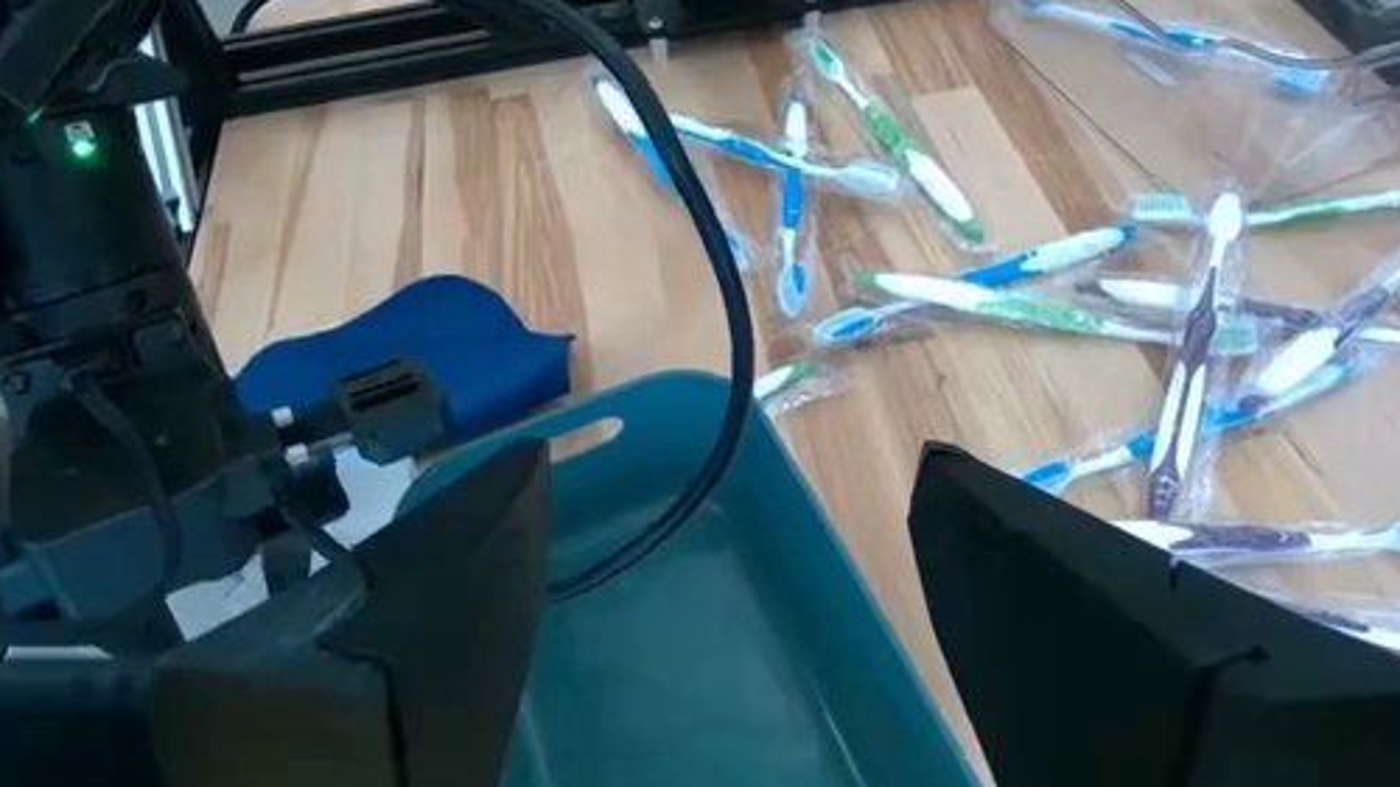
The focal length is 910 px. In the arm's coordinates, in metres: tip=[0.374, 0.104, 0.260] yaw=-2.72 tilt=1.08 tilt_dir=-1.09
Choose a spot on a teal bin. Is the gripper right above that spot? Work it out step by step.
Teal bin: at (723, 701)
Where the gripper would land: below the image
Error right in the image ≈ -0.012 m
Error up in the image ≈ 0.061 m
Image right, in the arm's axes = (cos(yaw), sin(yaw)) = (cos(-2.72), sin(-2.72)) = (-0.912, -0.409)
Image up, in the arm's axes = (-sin(yaw), cos(yaw)) = (0.409, -0.912)
Move = error right × image right + error up × image up = -0.012 × (-0.912, -0.409) + 0.061 × (0.409, -0.912) = (0.036, -0.051) m
Goal = tip + move = (0.374, 0.104) + (0.036, -0.051) = (0.410, 0.053) m
Length of the move = √(0.036² + (-0.051)²) = 0.062 m
Lined up (within 0.02 m)? 0.062 ≥ 0.02, so no
